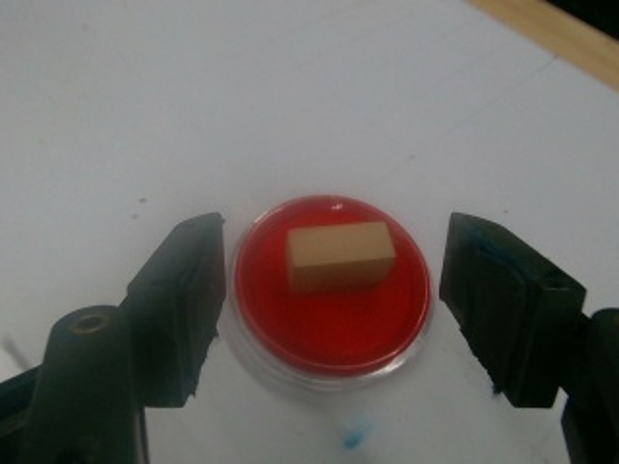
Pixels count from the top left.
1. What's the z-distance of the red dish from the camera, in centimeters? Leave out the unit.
15.1
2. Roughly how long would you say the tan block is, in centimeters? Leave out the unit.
3.7
